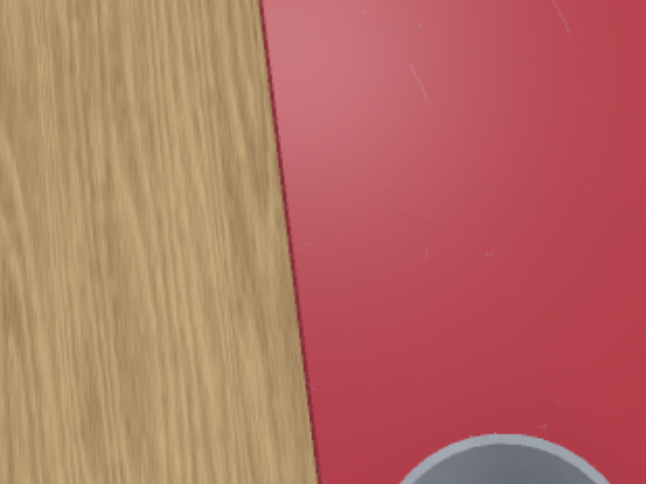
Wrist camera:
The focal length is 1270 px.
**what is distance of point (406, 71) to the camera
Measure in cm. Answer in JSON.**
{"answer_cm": 48.8}

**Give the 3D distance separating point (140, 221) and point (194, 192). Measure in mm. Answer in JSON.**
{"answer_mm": 58}

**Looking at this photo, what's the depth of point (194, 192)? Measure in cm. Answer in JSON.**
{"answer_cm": 121.1}

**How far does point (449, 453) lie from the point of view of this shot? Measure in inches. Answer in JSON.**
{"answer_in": 15.0}

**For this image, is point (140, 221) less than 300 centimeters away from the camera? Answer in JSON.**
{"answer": true}

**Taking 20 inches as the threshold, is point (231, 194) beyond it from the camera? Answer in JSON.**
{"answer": true}

